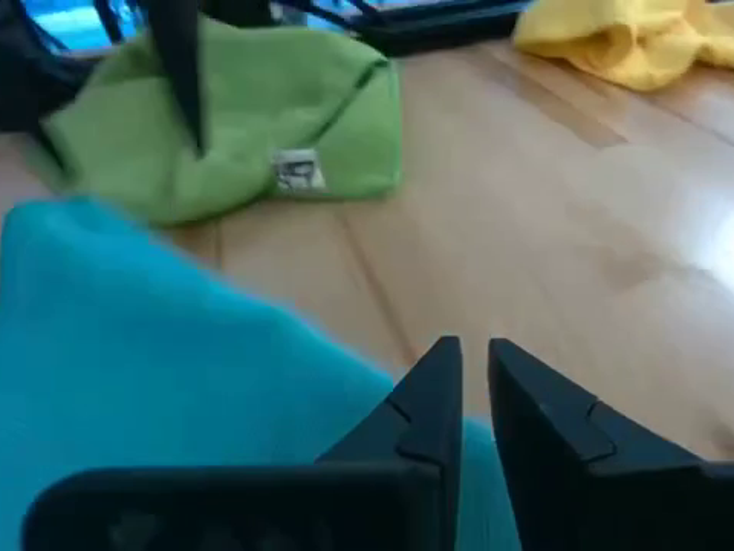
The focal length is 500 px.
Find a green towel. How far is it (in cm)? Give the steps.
Position in the image: (300, 84)
Edges: (55, 139), (396, 93)
Apparent span = sqrt((396 - 55)^2 + (139 - 93)^2) = 344 px
Physical span ≈ 19.3 cm
Distance = focal length * physical span / apparent span = 500 * 19.3 / 344 = 28.1 cm
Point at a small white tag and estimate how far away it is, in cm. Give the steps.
Position in the image: (297, 170)
Edges: (274, 169), (320, 169)
Apparent span = 320 - 274 = 46 px
Physical span ≈ 2.3 cm
Distance = focal length * physical span / apparent span = 500 * 2.3 / 46 = 25.0 cm
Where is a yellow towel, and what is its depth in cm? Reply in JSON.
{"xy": [633, 40], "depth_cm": 33.9}
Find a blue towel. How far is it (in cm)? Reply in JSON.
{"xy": [127, 366], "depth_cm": 15.4}
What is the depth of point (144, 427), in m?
0.144
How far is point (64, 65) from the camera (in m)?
0.335
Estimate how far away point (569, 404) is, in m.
0.074
